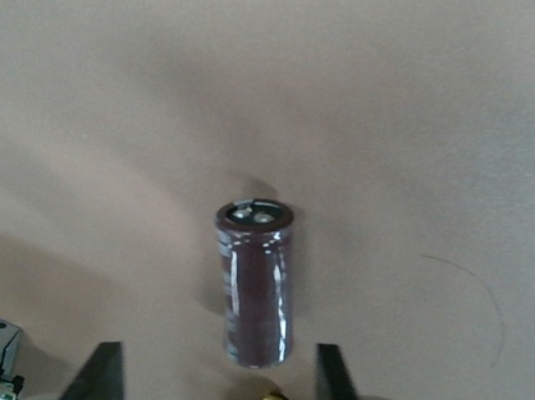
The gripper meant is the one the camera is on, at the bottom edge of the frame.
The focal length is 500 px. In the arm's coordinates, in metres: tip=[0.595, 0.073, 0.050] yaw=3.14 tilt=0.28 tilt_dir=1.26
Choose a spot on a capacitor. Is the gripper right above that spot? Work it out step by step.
Capacitor: pixel (256, 284)
Going straight down, the gripper lands at: (228, 329)
Gap right in the picture ≈ 0.012 m
Gap up in the picture ≈ 0.022 m
Picture right, in the arm's axes = (cos(yaw), sin(yaw)) = (cos(3.14), sin(3.14)) = (-1.000, 0.002)
Picture up, in the arm's axes = (-sin(yaw), cos(yaw)) = (-0.002, -1.000)
Move = gap right × picture right + gap up × picture up = 0.012 × (-1.000, 0.002) + 0.022 × (-0.002, -1.000) = (-0.012, -0.022) m
Goal = tip + move = (0.595, 0.073) + (-0.012, -0.022) = (0.583, 0.051) m
Length of the move = √((-0.012)² + (-0.022)²) = 0.025 m
Lined up (within 0.02 m)? 0.025 ≥ 0.02, so no
